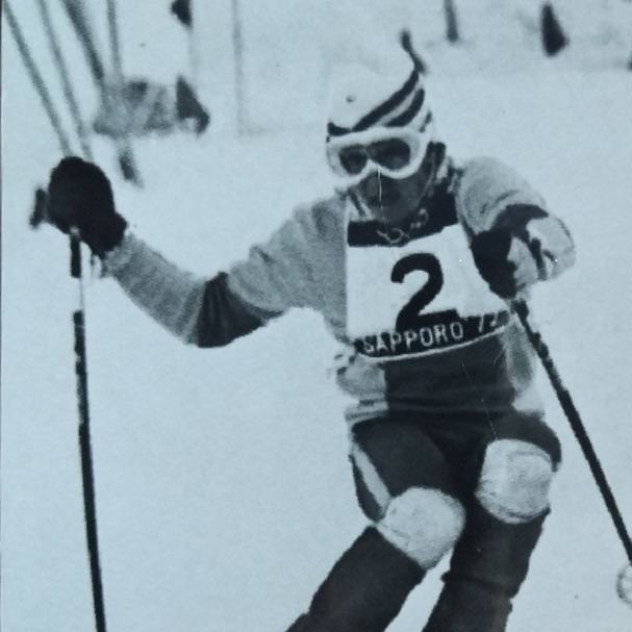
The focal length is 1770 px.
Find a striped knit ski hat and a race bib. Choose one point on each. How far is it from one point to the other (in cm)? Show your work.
Striped knit ski hat: at (378, 100), depth: about 319.9 cm
Race bib: at (416, 288), depth: about 318.3 cm
Difference in the image plane: about 34.9 cm
Depth difference = 319.9 - 318.3 = 1.6 cm
Distance = sqrt(difference in the image plane^2 + depth difference^2) = sqrt(34.9^2 + 1.6^2) = 34.9 cm
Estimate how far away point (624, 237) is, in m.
3.20
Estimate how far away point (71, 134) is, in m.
3.22
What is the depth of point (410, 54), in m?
3.21
